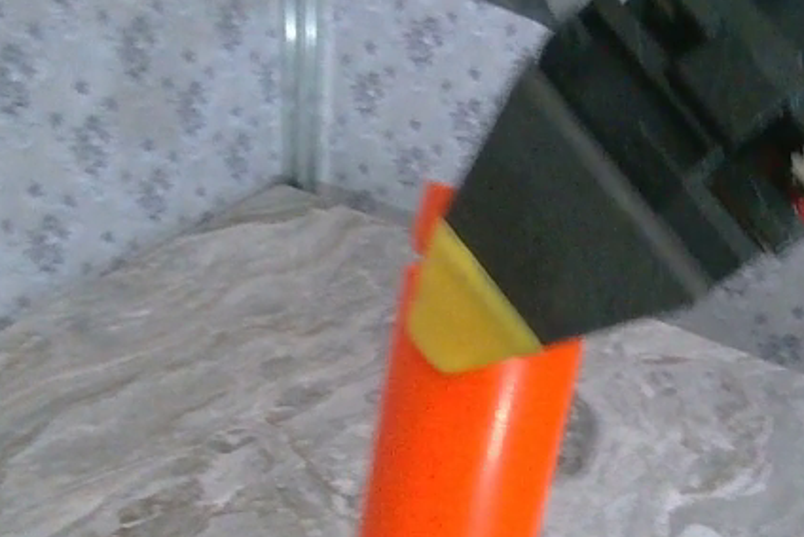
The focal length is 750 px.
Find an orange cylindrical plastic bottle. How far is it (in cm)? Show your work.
Position in the image: (467, 448)
Edges: (377, 426), (554, 468)
Size in the image = sqrt((554 - 377)^2 + (468 - 426)^2) = 182 px
Actual size: about 4.8 cm
Depth = focal length * actual size / size in the image = 750 * 4.8 / 182 = 19.8 cm
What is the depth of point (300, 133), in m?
0.812
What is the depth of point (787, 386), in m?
0.600
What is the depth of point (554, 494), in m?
0.479
